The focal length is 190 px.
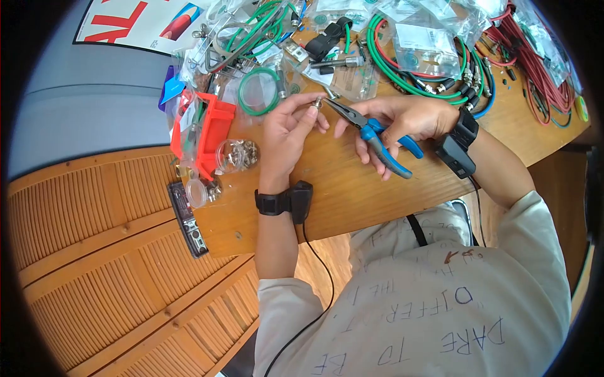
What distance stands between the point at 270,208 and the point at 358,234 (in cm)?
27.7

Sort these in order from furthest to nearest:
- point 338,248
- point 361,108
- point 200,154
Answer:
point 338,248, point 200,154, point 361,108

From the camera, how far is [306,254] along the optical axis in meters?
1.25

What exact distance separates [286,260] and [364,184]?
0.20m

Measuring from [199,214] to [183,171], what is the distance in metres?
0.13

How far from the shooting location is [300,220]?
0.34 metres

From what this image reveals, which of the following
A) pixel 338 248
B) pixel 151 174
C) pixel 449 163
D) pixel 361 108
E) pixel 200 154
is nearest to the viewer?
pixel 449 163

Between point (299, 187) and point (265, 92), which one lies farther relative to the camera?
point (265, 92)

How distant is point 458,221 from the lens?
1.261 ft

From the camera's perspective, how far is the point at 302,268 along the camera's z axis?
1282mm

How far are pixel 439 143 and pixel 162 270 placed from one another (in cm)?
100.4

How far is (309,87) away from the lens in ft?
1.00

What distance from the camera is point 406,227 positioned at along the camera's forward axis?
387mm

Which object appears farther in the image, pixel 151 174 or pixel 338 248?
pixel 338 248

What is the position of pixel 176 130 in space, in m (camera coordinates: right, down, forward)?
(-0.291, -0.147, 0.348)

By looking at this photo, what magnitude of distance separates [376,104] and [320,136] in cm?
12.7

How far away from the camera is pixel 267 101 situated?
333mm

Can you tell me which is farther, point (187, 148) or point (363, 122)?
point (187, 148)

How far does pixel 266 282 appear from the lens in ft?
1.12

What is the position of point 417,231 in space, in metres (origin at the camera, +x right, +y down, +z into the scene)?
(0.251, 0.079, 0.379)

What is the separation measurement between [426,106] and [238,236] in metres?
0.45

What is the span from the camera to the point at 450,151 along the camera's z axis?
0.614 feet

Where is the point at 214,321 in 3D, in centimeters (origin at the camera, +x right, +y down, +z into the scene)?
(-46.5, 64.2, 75.6)
